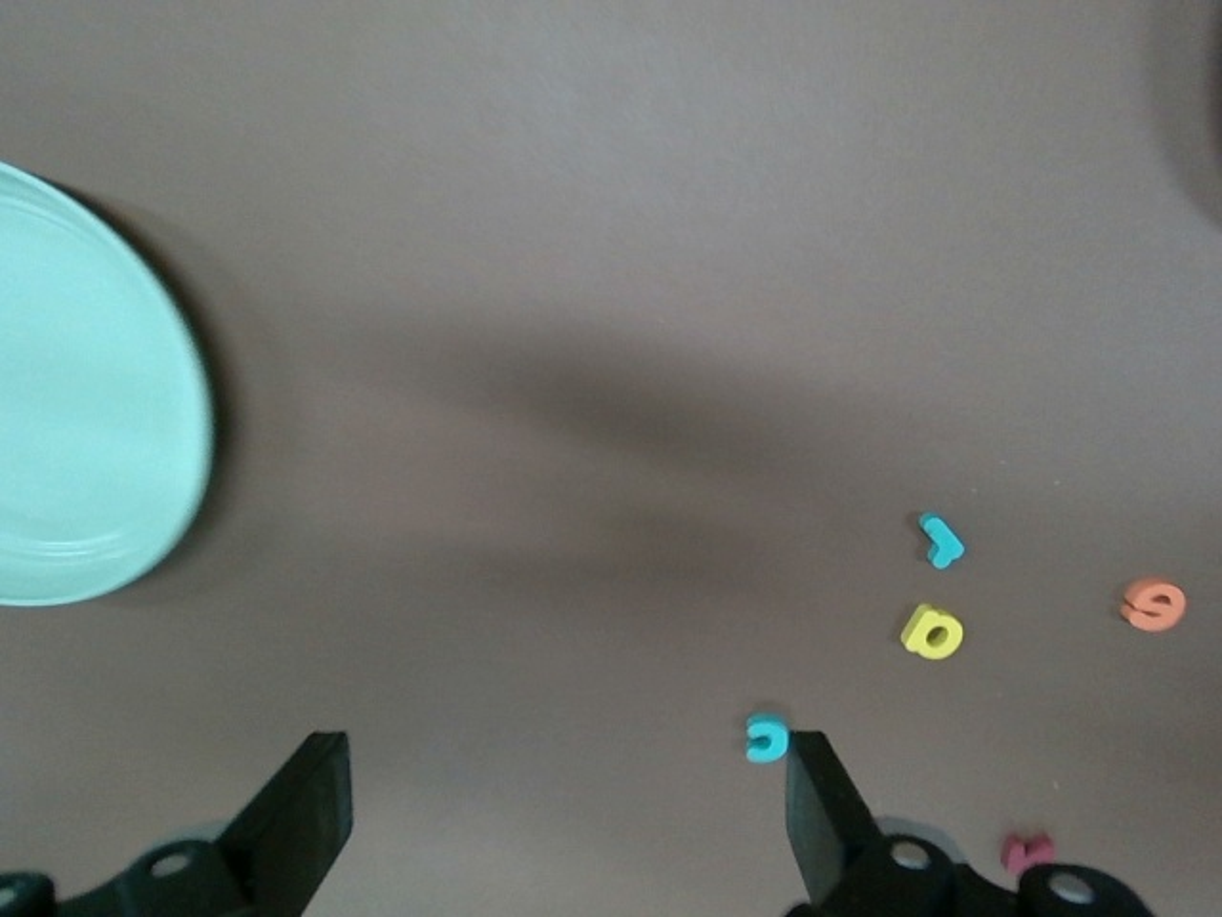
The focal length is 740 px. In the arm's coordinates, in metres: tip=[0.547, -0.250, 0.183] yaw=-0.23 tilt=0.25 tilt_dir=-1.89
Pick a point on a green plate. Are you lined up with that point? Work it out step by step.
Green plate: pixel (104, 383)
Spot straight below the gripper: (601, 465)
Error right in the picture ~ -0.222 m
Error up in the picture ~ 0.045 m
Picture right, in the arm's axes = (cos(yaw), sin(yaw)) = (cos(-0.23), sin(-0.23)) = (0.974, -0.228)
Picture up, in the arm's axes = (-sin(yaw), cos(yaw)) = (0.228, 0.974)
Move = error right * picture right + error up * picture up = -0.222 * (0.974, -0.228) + 0.045 * (0.228, 0.974) = (-0.206, 0.094) m
New position = tip + move = (0.547, -0.250) + (-0.206, 0.094) = (0.341, -0.156) m
Length of the move = sqrt((-0.206)**2 + 0.094**2) = 0.226 m
Lined up (within 0.02 m)? 0.226 >= 0.02, so no
